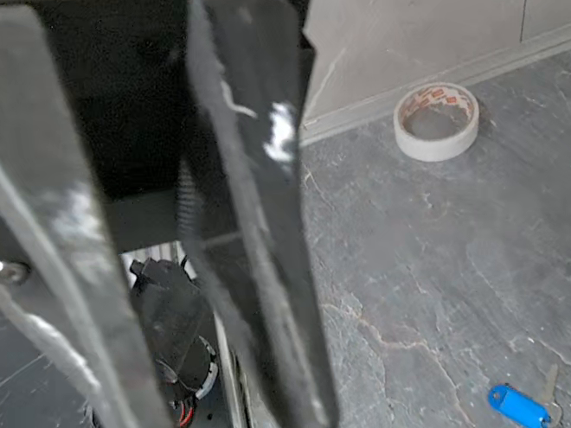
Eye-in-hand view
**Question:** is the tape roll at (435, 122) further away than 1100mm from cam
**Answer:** nope

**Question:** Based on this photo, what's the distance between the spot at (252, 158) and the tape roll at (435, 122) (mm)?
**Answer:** 602mm

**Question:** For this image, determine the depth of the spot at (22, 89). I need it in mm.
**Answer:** 95mm

